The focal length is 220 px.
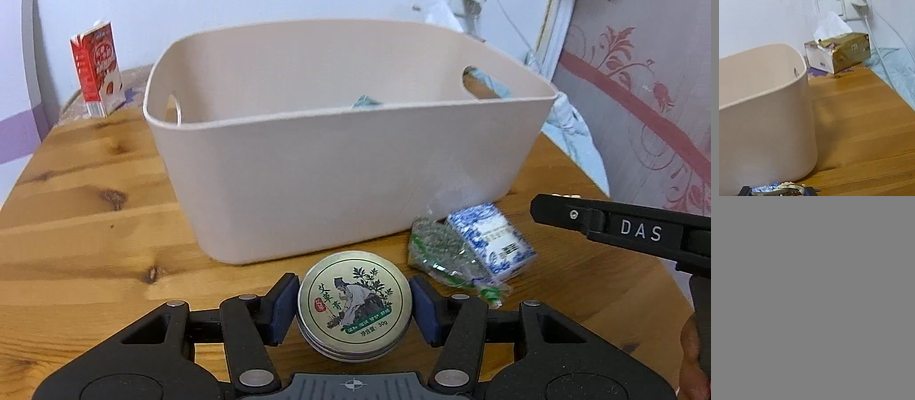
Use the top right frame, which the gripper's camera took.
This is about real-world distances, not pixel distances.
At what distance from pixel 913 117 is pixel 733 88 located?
0.291 meters

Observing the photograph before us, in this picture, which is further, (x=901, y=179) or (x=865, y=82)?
(x=865, y=82)

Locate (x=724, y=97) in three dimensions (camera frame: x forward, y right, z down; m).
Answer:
(0.356, -0.155, -0.005)

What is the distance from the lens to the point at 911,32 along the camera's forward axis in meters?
0.687

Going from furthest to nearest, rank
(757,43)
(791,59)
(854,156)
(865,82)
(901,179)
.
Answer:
1. (757,43)
2. (865,82)
3. (791,59)
4. (854,156)
5. (901,179)

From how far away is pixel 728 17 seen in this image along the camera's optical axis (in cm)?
57.9

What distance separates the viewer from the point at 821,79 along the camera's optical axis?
48.6cm

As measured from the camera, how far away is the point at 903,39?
0.693 metres

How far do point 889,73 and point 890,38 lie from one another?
0.584 feet

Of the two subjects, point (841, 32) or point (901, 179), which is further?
point (841, 32)

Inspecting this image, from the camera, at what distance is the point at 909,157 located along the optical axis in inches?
9.57

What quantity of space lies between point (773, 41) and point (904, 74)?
0.374 meters

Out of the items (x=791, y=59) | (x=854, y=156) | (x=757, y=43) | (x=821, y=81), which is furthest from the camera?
(x=757, y=43)

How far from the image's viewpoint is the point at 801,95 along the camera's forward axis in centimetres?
19.0

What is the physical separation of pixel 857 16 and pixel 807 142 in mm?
532

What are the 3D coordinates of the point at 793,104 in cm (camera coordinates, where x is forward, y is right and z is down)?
(18.6, -2.0, 0.5)

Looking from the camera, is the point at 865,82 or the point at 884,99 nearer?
the point at 884,99

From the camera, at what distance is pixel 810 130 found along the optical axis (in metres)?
0.216

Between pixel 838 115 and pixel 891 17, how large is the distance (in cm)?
47.4

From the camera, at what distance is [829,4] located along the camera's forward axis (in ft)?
2.006

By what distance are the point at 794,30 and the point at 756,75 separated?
1.055 feet

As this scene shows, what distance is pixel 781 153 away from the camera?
200 mm

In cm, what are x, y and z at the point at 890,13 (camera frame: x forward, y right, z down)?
(65.1, 23.8, -27.6)
